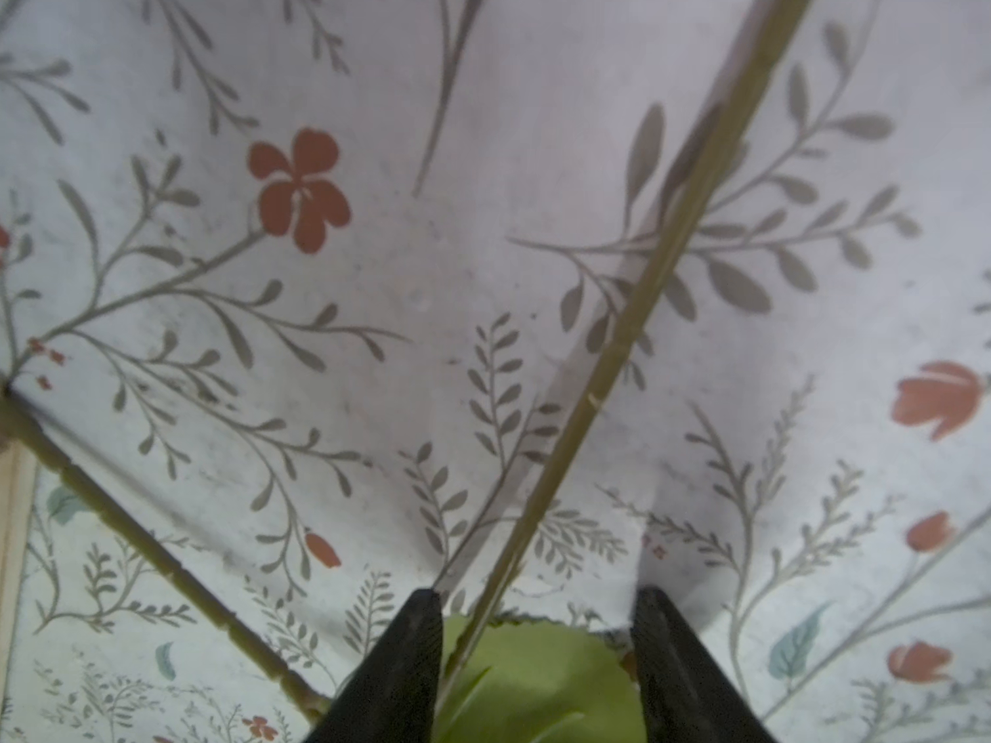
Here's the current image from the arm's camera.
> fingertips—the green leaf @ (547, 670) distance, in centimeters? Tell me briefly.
Roughly 2.0 cm.
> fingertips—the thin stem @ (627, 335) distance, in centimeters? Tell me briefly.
Roughly 6.2 cm.
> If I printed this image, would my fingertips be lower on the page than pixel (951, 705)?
No.
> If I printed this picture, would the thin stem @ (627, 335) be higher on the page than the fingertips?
Yes.
